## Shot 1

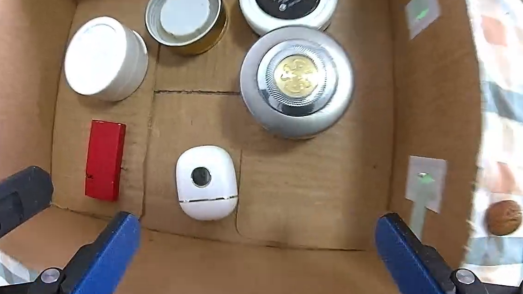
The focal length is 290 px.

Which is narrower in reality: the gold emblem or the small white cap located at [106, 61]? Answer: the gold emblem
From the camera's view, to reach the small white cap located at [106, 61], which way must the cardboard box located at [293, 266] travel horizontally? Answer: left
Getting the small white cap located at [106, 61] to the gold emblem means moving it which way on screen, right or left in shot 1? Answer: right
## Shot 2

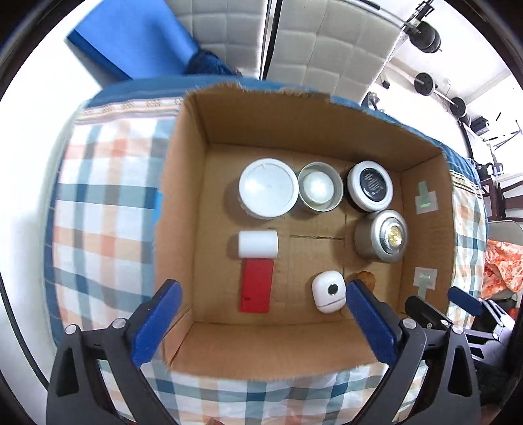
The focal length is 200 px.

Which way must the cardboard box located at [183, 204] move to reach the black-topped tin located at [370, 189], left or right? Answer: right
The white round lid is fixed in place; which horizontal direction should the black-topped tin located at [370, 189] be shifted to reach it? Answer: left
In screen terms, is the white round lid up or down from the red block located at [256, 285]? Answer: up
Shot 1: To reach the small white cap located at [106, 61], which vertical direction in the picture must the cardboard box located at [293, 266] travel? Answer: up
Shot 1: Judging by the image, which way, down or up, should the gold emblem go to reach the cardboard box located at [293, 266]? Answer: down
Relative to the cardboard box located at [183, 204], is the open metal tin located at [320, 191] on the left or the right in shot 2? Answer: right
